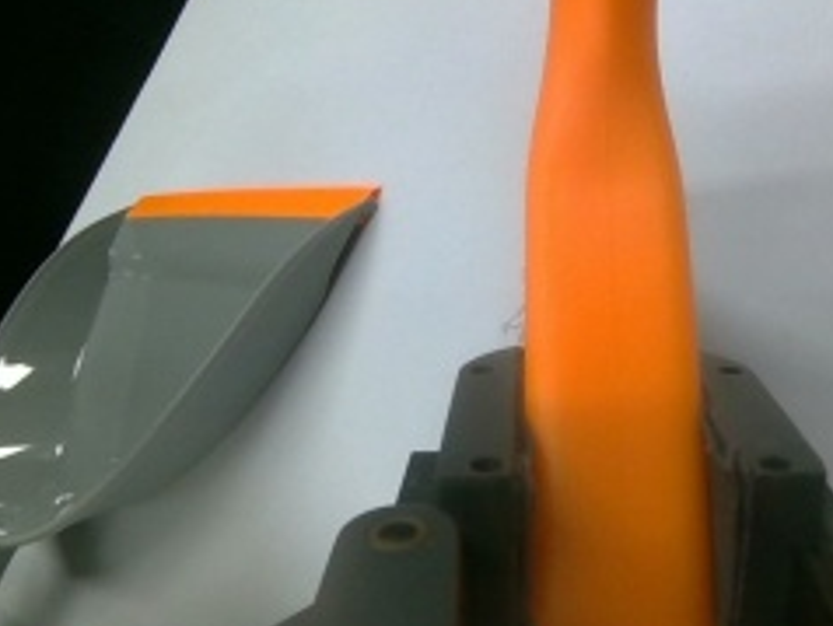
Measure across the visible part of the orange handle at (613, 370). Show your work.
Physical size ≈ 1.9 cm
Opposite edges: (526, 370), (698, 370)
Apparent size = 698 − 526 = 172 px
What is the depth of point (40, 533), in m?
0.226
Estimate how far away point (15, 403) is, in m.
0.309
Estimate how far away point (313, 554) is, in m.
0.202
